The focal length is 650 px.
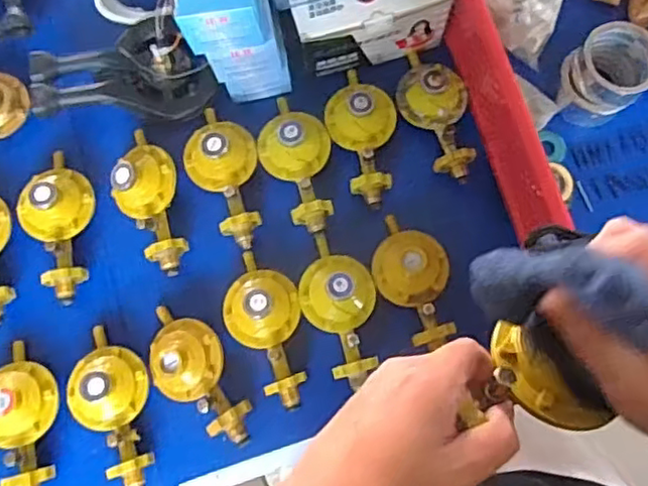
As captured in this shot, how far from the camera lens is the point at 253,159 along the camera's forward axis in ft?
2.512

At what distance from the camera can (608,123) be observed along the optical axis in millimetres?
789

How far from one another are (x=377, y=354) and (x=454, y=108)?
299 mm

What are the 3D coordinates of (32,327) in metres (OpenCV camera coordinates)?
(-0.323, 0.091, 0.757)

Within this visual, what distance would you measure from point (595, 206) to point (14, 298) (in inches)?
27.06

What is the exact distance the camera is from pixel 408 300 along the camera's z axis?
2.368 feet

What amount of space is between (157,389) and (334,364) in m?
0.193

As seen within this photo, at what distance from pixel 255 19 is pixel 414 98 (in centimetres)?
22.9

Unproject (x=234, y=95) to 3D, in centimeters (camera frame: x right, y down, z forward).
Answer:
(-10.7, -18.1, 78.4)

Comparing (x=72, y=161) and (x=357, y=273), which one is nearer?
(x=357, y=273)

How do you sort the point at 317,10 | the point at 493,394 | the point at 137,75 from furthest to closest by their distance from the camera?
the point at 137,75
the point at 317,10
the point at 493,394

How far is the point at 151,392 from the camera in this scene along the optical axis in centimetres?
73.3

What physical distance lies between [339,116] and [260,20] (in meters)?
0.170

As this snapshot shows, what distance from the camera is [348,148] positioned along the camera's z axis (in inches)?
30.12

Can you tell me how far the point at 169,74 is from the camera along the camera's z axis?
0.788m

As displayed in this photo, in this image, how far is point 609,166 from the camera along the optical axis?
2.591 ft

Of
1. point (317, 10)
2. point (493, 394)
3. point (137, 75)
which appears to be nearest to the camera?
point (493, 394)

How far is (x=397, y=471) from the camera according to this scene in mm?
337

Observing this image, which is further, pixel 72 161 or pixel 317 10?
pixel 72 161

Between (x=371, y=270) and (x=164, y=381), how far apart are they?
0.252 meters

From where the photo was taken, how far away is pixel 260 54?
685 millimetres

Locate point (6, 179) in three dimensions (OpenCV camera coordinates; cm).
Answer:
(-39.2, -8.1, 83.0)
